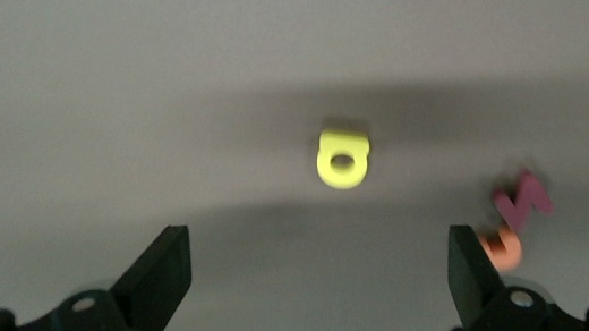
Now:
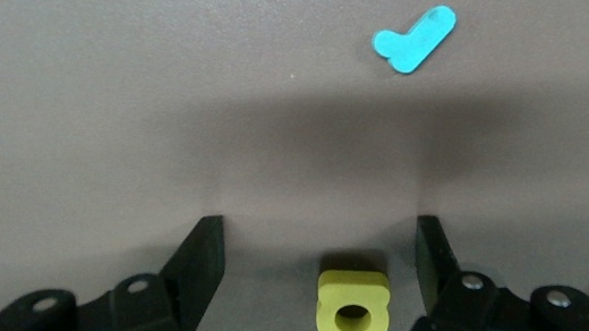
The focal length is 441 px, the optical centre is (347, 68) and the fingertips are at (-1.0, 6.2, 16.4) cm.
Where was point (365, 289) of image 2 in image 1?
[352, 143]
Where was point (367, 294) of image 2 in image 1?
[353, 146]
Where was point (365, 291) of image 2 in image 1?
[352, 144]
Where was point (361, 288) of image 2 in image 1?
[350, 142]
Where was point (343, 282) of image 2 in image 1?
[337, 135]
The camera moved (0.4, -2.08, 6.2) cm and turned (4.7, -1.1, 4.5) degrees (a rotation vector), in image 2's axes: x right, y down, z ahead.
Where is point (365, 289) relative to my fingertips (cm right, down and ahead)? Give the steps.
Same point in image 1: (352, 143)
Lens distortion: small
Without the rotation = (352, 143) rotated by (-4.7, 1.1, -4.5) degrees = (368, 180)
Disparity in y = 180 - 289 = -109 px
Pixels from centre = 180 - 68 = 112 px
Depth = (focal length · move down - pixels from centre · move ahead) / disparity = (441 · (-2.08) - 112 · 6.2) / (-109) = (-917.28 - 694.4) / (-109) = -1611.68 / (-109) = 14.8 cm
Right of the camera = (x - centre x) · depth / focal length = (365 - 347) · 14.8 / 441 = 0.6 cm
Down from the camera = (y - centre y) · depth / focal length = (289 - 68) · 14.8 / 441 = 7.4 cm
From the fingertips = (right, down, depth) - fingertips = (0.6, 7.4, 14.8) - (-1.0, 6.2, 16.4) = (1.6, 1.2, -1.6) cm
Is that point where the fingertips would close? maybe
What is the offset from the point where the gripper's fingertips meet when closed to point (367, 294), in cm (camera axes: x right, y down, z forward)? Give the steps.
Same point in image 1: (353, 146)
Lens distortion: small
Without the rotation = (353, 146) rotated by (-4.7, 1.1, -4.5) degrees = (369, 183)
Disparity in y = 183 - 294 = -111 px
Pixels from centre = 183 - 68 = 115 px
Depth = (focal length · move down - pixels from centre · move ahead) / disparity = (441 · (-2.08) - 115 · 6.2) / (-111) = (-917.28 - 713) / (-111) = -1630.28 / (-111) = 14.7 cm
Right of the camera = (x - centre x) · depth / focal length = (367 - 347) · 14.7 / 441 = 0.7 cm
Down from the camera = (y - centre y) · depth / focal length = (294 - 68) · 14.7 / 441 = 7.5 cm
From the fingertips = (right, down, depth) - fingertips = (0.7, 7.5, 14.7) - (-1.0, 6.2, 16.4) = (1.7, 1.3, -1.7) cm
Is that point where the fingertips would close? maybe
